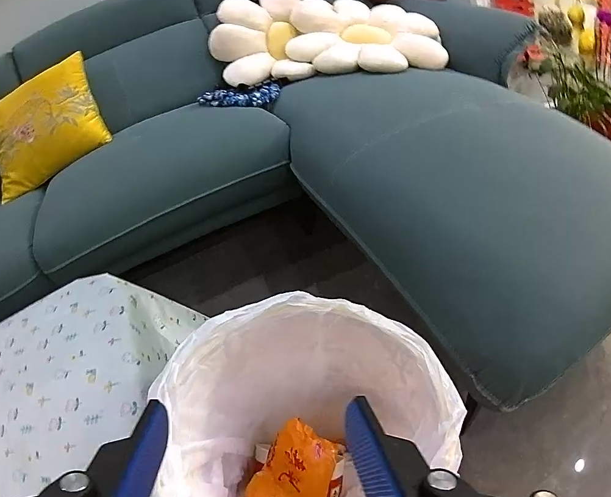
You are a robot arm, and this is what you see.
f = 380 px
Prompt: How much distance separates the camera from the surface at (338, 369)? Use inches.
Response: 15.5 inches

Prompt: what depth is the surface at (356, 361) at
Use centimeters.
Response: 37.7 centimeters

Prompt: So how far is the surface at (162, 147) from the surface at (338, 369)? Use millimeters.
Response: 758 millimeters

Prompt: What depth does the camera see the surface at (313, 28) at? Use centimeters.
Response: 119.9 centimeters

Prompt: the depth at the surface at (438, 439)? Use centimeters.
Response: 24.6 centimeters

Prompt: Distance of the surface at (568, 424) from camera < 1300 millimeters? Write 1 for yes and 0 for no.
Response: 1

